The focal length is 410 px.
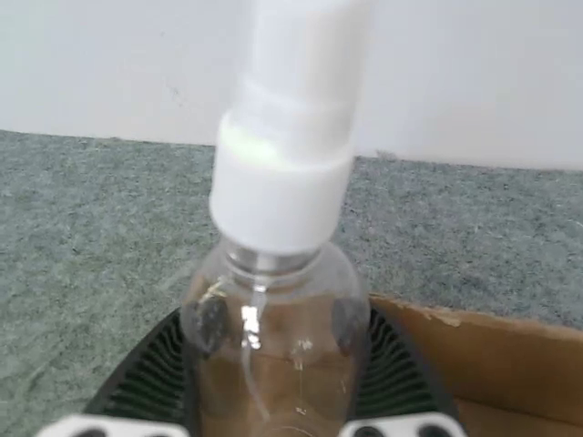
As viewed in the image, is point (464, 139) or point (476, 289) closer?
point (476, 289)

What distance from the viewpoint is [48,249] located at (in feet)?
0.964

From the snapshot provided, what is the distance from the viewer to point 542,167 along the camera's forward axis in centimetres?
37.8

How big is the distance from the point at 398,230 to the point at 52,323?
0.244 meters

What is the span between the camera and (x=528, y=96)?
1.066 ft

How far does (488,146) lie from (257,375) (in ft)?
1.107

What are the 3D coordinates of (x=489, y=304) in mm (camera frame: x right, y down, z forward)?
(127, 57, 276)

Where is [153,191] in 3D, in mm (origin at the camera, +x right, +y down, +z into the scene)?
(-121, -23, 340)

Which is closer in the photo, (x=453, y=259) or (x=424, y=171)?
(x=453, y=259)

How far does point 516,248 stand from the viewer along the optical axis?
0.309 m

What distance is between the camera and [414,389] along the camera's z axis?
8.5cm

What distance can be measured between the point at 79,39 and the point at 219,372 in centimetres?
34.4

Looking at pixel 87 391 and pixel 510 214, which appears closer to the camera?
pixel 87 391

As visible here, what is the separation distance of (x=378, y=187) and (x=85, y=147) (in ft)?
0.899

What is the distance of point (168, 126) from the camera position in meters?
0.380

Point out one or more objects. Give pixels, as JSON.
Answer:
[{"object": "clear bottle", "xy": [273, 301]}]

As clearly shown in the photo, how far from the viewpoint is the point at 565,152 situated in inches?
14.26

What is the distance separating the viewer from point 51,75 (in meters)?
0.361
